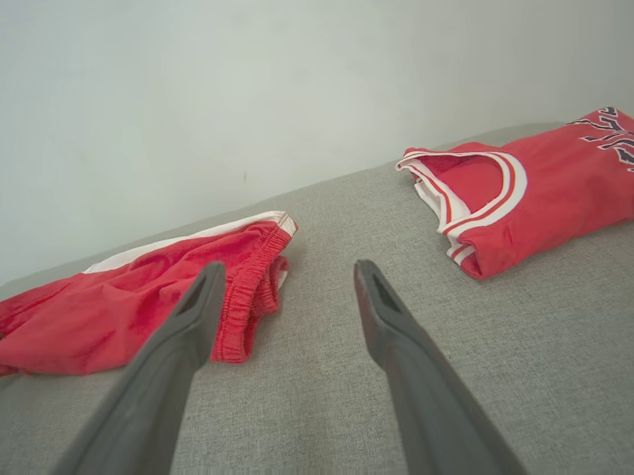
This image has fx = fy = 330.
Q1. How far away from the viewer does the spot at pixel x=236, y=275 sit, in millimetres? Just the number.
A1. 230

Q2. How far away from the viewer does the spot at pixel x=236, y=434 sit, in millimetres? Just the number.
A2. 174

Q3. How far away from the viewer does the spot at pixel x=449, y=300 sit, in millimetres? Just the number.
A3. 214

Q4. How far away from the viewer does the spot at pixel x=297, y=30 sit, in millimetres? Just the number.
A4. 524

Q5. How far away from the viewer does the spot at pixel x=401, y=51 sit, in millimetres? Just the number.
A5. 545

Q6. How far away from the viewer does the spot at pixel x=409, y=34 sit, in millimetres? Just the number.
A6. 534

